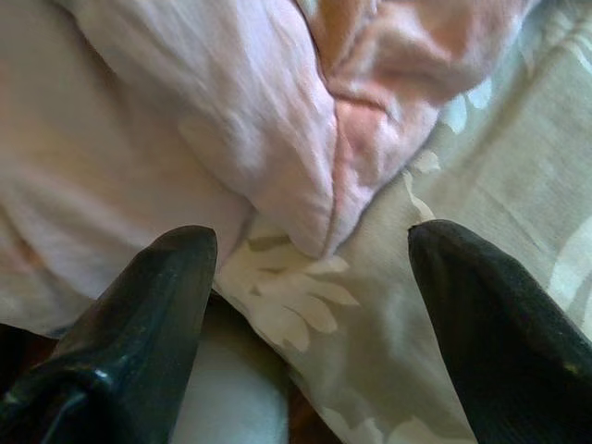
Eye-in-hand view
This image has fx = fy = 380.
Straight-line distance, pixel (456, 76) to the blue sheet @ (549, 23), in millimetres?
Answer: no blue sheet visible
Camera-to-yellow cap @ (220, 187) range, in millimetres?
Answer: not visible
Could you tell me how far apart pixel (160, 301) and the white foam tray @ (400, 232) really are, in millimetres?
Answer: white foam tray not found
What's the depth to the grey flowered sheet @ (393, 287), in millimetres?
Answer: approximately 134 mm
